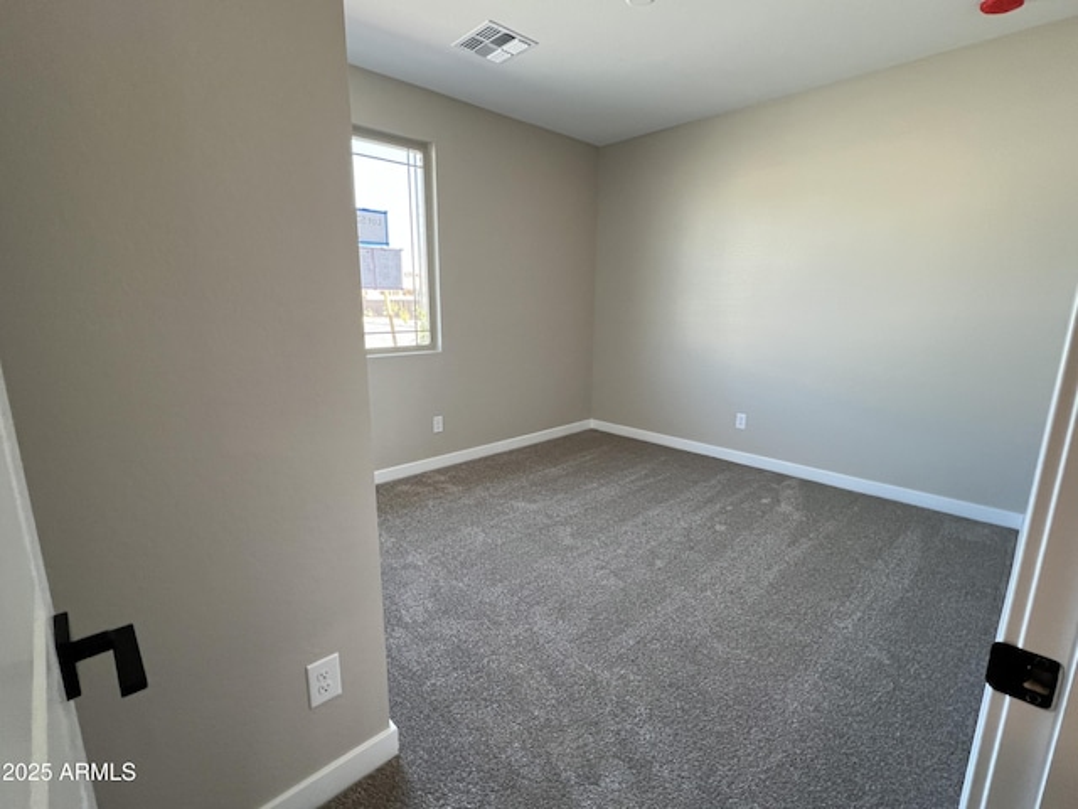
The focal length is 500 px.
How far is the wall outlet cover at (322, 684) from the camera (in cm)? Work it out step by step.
Edge pixels: (338, 653), (311, 708)
Physical size ~ 15.2 cm
Size in the image = sqrt((338 - 311)**2 + (708 - 653)**2) = 61 px
Depth = focal length * physical size / size in the image = 500 * 15.2 / 61 = 124.6 cm
